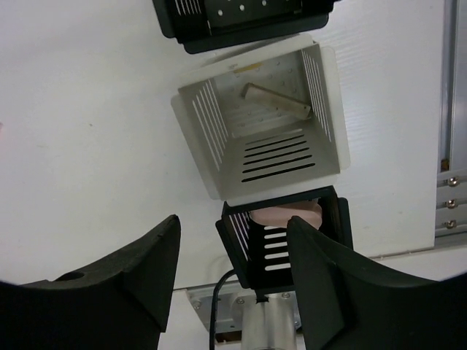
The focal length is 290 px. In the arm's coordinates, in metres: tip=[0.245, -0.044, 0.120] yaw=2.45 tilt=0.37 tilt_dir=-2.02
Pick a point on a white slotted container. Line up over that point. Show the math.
White slotted container: pixel (255, 153)
Where the gripper would land: (243, 158)
Error right in the picture ≈ 0.009 m
Error up in the picture ≈ -0.003 m
Picture right, in the arm's axes = (cos(yaw), sin(yaw)) = (cos(2.45), sin(2.45)) = (-0.770, 0.638)
Picture up, in the arm's axes = (-sin(yaw), cos(yaw)) = (-0.638, -0.770)
Move = error right · picture right + error up · picture up = 0.009 · (-0.770, 0.638) + (-0.003) · (-0.638, -0.770) = (-0.005, 0.008) m
Target = tip + move = (0.245, -0.044) + (-0.005, 0.008) = (0.240, -0.036) m
Length of the move = √((-0.005)² + 0.008²) = 0.009 m
Lined up to begin with (within 0.02 m)? 0.009 < 0.02, so yes
